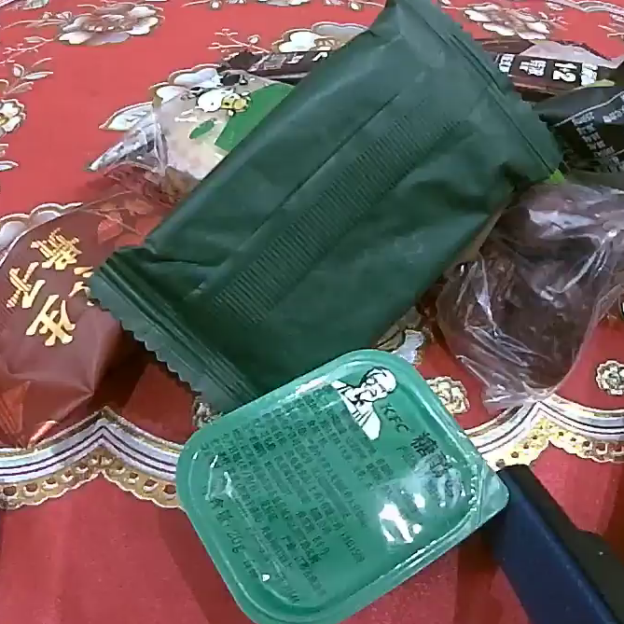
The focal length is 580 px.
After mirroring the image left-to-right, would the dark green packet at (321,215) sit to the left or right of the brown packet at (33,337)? Left.
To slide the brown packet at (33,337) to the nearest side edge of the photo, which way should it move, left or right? Left.
